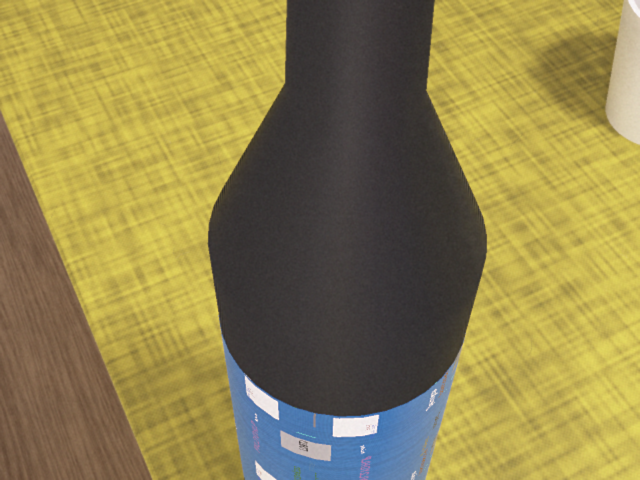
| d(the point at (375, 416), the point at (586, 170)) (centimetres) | 30.3 |
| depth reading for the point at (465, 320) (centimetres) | 23.7 |
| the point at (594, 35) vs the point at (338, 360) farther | point at (594, 35) |
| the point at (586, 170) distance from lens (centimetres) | 50.1 |
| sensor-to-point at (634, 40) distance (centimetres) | 46.4 |
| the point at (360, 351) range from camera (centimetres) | 21.6 |
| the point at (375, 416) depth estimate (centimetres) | 24.7 |
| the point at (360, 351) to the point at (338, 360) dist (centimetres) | 0.7 |
